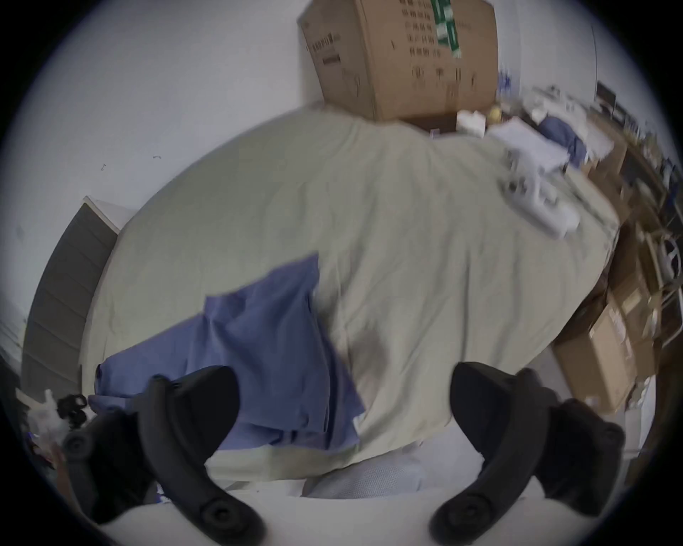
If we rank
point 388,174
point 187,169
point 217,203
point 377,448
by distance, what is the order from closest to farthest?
point 377,448 < point 388,174 < point 217,203 < point 187,169

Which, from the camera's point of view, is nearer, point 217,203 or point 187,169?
point 217,203

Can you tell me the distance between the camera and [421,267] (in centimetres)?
22.1

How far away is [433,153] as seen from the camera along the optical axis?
1.099 ft

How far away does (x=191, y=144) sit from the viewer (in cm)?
70.8

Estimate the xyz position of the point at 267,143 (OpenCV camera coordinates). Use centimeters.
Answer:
(-23.4, -41.7, 53.3)

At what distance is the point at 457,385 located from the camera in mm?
76

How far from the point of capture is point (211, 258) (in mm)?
297

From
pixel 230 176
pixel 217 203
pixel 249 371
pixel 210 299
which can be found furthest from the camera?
pixel 230 176

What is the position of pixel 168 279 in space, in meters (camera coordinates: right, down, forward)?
(-0.336, 0.011, 0.302)

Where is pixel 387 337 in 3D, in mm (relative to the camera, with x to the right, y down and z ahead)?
(46, 63, 190)

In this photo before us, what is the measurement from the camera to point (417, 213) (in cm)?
26.3

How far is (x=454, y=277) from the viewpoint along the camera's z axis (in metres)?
0.207

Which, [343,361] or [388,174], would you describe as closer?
[343,361]

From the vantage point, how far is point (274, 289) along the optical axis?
23.7cm

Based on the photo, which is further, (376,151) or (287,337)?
(376,151)

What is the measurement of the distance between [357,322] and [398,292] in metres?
0.055

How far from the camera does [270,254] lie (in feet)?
0.889

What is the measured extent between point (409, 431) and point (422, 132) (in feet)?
1.858

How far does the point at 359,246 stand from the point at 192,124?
1.096 metres

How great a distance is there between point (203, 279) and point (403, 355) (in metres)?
0.304

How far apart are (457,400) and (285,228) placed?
29.0 centimetres
